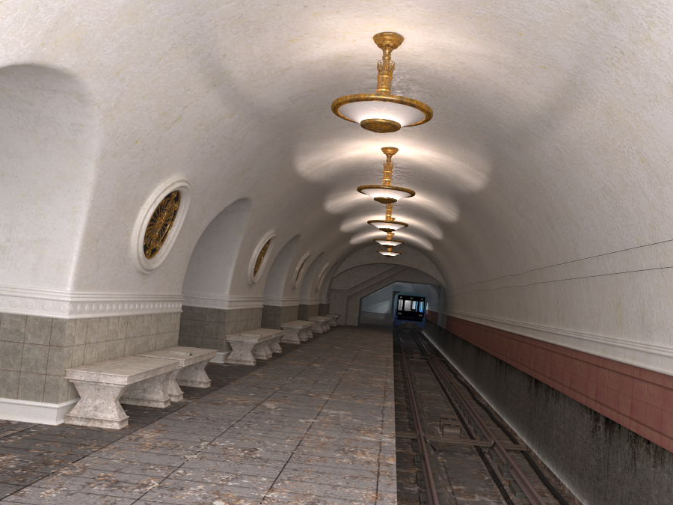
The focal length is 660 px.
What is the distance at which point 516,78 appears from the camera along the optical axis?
6.61 metres

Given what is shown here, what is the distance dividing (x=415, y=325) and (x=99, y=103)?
144 feet

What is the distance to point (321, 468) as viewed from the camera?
5417 mm

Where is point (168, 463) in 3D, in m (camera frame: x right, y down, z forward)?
(-1.31, 1.64, 5.16)

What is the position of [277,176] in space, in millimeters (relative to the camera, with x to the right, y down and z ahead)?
(-976, -1256, 11034)

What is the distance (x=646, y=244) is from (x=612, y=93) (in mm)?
1738

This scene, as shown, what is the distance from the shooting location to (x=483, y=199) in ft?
40.2

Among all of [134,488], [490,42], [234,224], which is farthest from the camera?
[234,224]

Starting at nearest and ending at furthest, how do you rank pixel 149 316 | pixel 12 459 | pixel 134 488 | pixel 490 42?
pixel 134 488 → pixel 12 459 → pixel 490 42 → pixel 149 316

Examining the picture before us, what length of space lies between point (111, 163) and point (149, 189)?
1059mm

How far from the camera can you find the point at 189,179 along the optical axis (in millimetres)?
8077

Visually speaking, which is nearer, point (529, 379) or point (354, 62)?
point (354, 62)

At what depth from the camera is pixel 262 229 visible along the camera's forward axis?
509 inches

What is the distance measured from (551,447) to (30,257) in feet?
26.8

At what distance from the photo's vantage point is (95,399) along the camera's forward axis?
20.5ft

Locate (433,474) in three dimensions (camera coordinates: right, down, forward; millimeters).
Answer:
(1350, 3097, 9229)

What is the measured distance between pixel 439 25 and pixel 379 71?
74 cm

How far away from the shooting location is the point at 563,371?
9799 mm

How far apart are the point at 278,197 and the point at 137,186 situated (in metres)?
5.43

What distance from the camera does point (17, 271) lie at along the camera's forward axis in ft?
20.5

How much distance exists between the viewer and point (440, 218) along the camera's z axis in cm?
1764

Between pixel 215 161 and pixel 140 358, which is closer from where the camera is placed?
pixel 140 358
